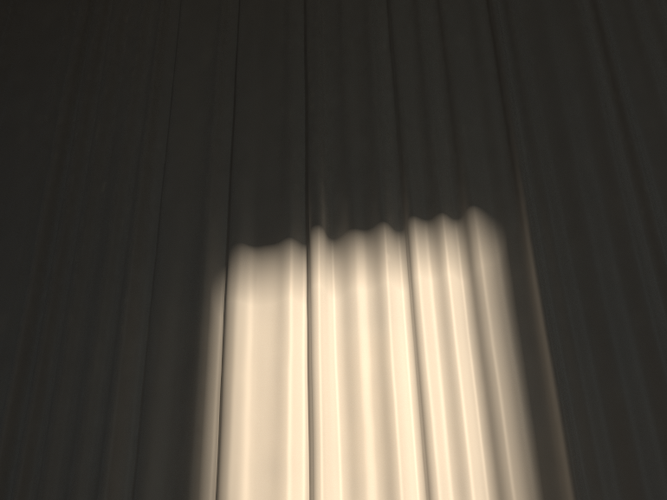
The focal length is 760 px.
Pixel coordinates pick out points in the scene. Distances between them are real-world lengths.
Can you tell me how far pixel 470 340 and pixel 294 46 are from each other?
293cm

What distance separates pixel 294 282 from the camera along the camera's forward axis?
502 centimetres

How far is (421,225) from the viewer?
5.03 meters

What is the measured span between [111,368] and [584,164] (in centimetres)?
334

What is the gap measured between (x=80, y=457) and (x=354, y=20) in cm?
385

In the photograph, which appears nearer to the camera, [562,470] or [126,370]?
[562,470]

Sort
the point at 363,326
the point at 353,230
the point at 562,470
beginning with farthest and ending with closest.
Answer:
the point at 353,230 > the point at 363,326 > the point at 562,470

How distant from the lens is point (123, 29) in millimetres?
6960

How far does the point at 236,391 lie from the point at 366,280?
109cm

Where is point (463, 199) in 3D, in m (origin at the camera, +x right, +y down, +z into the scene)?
(0.84, -0.32, 5.07)

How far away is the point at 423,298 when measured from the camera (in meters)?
4.70

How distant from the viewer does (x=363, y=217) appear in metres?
5.20

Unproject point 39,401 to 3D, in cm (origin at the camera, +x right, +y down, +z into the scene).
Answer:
(-197, 100, 498)

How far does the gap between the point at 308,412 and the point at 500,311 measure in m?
1.30

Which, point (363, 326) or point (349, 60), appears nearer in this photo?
point (363, 326)

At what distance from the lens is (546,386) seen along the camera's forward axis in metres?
4.21

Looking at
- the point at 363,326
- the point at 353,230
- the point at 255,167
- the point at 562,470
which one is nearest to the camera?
the point at 562,470

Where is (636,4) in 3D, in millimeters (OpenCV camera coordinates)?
(2070, -1647, 5581)

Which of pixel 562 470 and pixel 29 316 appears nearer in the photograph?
pixel 562 470

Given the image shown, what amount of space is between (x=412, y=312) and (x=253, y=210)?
1.44m

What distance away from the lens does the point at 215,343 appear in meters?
4.96

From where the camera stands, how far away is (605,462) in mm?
3902

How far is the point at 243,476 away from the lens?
14.2ft
